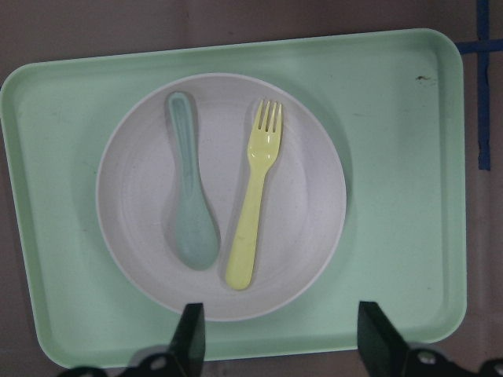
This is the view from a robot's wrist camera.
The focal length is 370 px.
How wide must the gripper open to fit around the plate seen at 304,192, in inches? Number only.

7.7

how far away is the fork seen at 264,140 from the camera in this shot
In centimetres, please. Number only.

29.7

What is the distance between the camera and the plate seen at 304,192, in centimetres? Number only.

31.1

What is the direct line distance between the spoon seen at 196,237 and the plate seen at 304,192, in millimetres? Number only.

100

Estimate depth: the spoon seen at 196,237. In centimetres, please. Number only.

31.2

